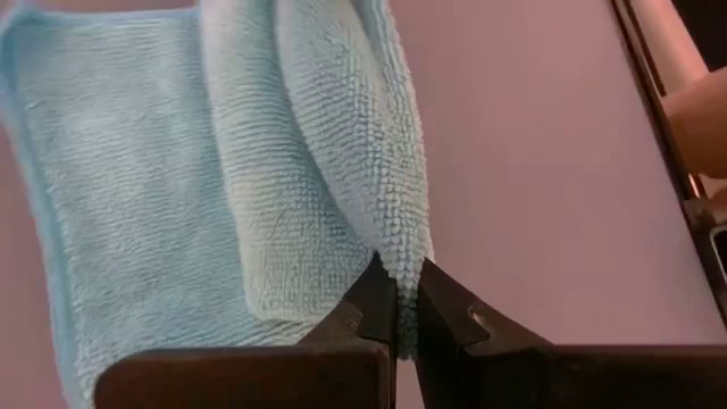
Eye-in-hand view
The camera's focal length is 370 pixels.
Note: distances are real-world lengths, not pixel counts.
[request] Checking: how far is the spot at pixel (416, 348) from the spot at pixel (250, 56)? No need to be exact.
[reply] 108 mm
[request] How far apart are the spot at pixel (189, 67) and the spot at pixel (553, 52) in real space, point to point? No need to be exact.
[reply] 219 mm
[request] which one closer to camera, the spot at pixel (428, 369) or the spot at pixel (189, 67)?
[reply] the spot at pixel (428, 369)
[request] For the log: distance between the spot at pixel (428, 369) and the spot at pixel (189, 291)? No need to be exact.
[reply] 91 mm
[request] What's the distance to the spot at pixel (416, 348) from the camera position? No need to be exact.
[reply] 89 mm
